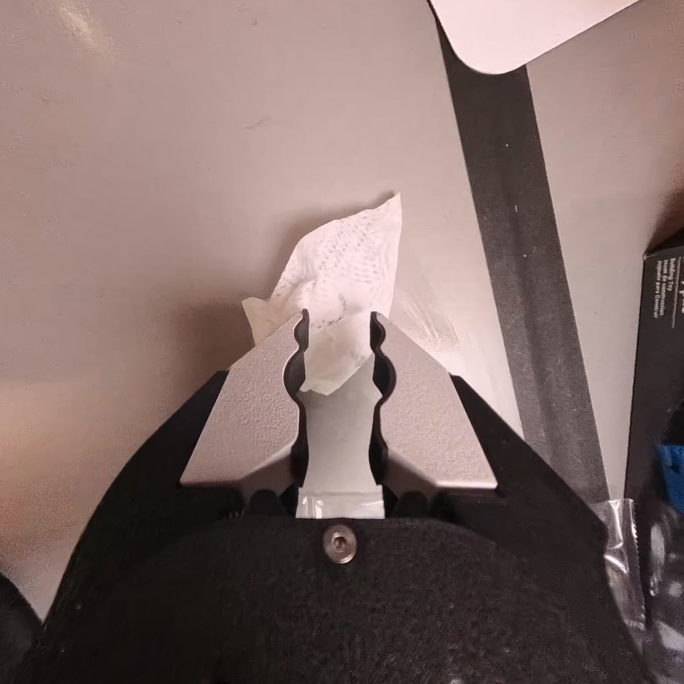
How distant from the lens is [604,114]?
0.178m

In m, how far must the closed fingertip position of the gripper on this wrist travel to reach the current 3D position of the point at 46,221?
0.218

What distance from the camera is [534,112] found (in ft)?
0.589

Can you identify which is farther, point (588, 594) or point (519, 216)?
point (519, 216)

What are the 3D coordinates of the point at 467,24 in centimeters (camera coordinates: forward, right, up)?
(17.4, 7.6, 19.2)

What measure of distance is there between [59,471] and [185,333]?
14.1 cm

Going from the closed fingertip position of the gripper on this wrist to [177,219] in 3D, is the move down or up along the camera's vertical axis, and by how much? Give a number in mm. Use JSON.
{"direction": "up", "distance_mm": 68}

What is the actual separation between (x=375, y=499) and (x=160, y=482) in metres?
0.174

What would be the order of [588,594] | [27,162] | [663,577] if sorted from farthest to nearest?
[27,162]
[663,577]
[588,594]

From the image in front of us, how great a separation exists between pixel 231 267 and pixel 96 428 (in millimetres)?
153

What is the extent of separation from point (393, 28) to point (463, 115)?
0.069m

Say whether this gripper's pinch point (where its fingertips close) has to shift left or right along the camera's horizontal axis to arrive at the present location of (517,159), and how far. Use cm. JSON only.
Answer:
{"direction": "right", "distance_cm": 11.1}

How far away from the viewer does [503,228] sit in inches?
7.32

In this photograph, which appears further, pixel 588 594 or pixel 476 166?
pixel 476 166

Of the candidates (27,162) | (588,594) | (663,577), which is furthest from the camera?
(27,162)

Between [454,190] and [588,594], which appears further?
[454,190]

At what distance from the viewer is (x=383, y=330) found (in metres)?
0.117

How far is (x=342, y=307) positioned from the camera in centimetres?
17.2

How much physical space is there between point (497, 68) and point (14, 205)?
0.327m

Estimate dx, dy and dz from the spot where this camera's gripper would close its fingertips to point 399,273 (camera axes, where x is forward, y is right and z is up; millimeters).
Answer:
(38, 38, 31)

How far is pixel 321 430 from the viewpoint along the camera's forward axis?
201 millimetres

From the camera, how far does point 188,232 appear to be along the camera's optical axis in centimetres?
19.4

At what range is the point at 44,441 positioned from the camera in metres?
0.209

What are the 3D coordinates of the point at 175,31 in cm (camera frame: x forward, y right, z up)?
(18.3, -10.6, 19.8)

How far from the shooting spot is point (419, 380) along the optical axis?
91 millimetres

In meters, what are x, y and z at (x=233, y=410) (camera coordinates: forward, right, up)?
(0.080, -0.030, -0.019)

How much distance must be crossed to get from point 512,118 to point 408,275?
115 mm
